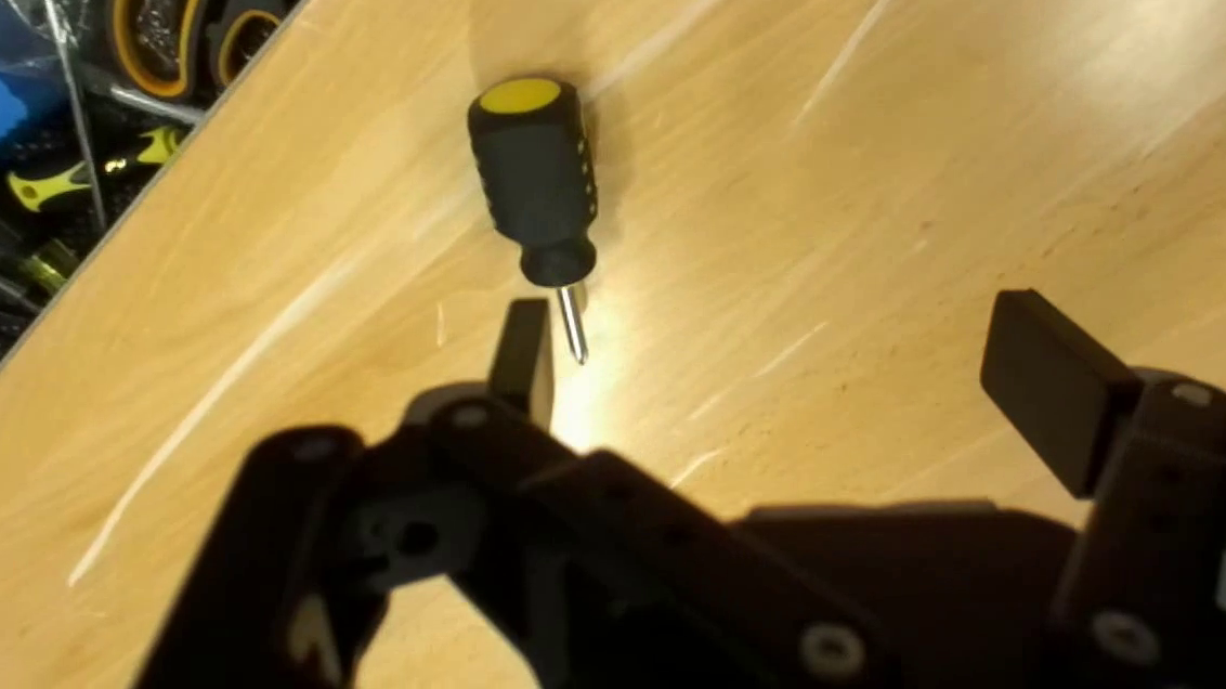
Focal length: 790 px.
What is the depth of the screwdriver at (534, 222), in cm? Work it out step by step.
Physical size ~ 3.4 cm
Edges: (497, 230), (597, 210)
Size in pixels = sqrt((597 - 497)**2 + (230 - 210)**2) = 102 px
Depth = focal length * physical size / size in pixels = 790 * 3.4 / 102 = 26.3 cm
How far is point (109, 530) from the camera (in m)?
0.361
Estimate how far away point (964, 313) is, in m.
0.344
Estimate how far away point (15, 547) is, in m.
0.361
